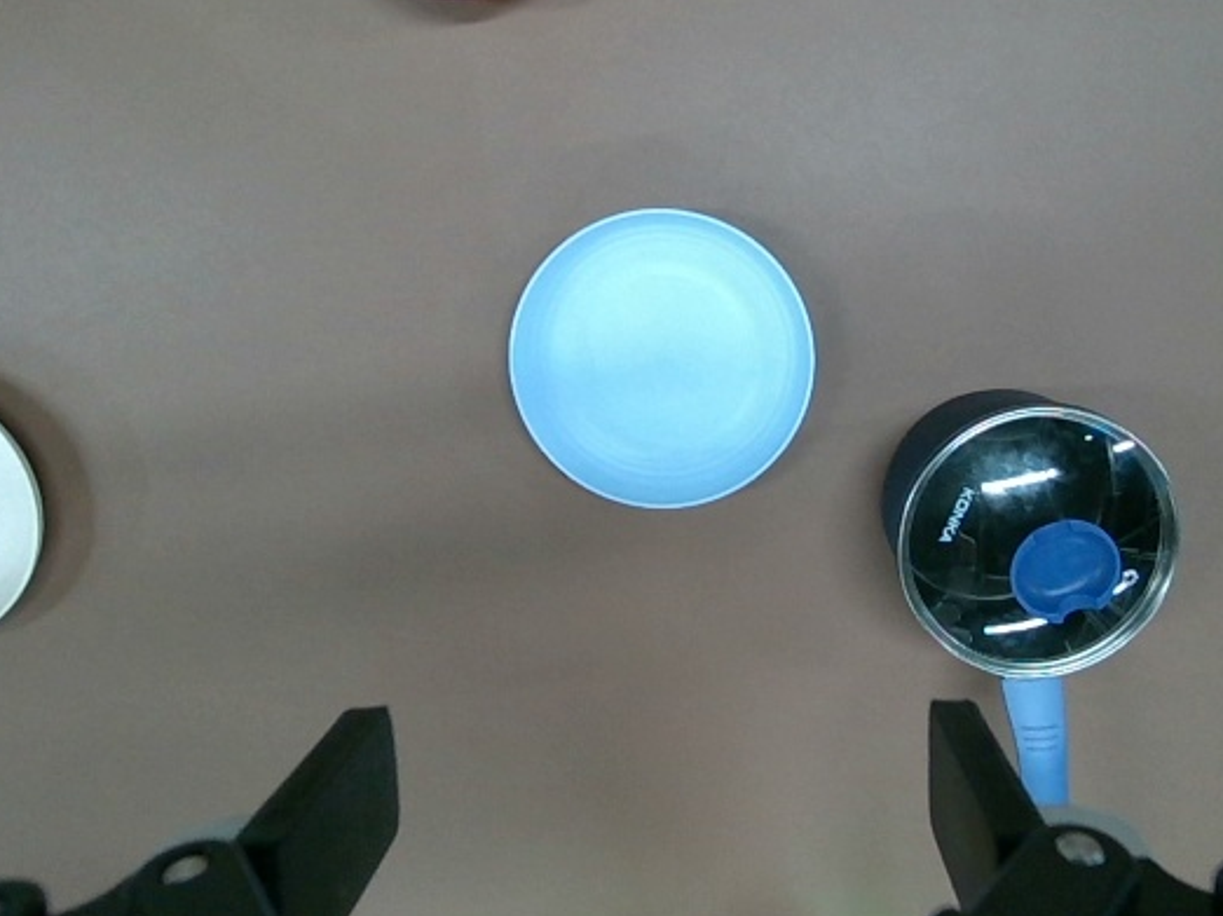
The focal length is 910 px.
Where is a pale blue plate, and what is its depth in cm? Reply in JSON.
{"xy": [664, 359], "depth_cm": 61.5}
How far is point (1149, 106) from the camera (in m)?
0.590
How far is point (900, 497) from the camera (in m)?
0.562
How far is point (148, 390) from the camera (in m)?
0.620
